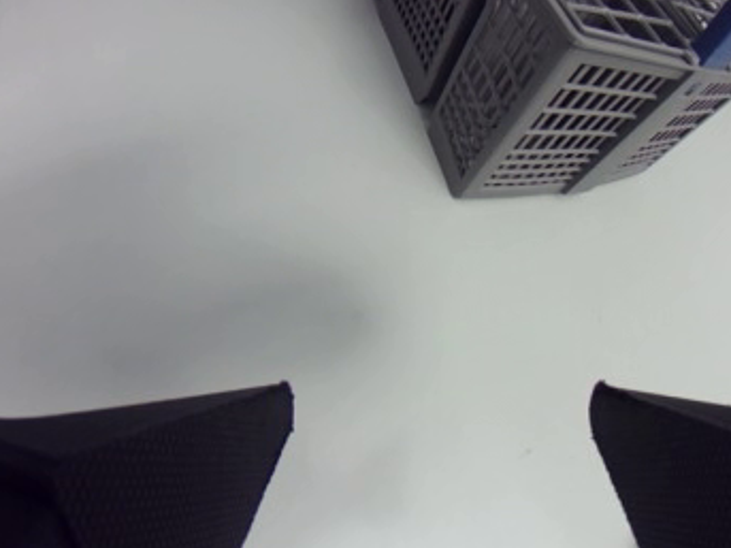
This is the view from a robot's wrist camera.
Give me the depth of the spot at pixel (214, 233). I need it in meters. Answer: 0.210 meters
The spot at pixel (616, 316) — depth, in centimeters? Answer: 23.1 centimeters
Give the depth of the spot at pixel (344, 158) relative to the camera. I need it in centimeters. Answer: 23.6 centimeters
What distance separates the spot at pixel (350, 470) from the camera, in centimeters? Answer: 18.4 centimeters
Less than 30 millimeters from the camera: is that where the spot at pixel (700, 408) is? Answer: no
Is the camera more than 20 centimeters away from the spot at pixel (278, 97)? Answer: yes
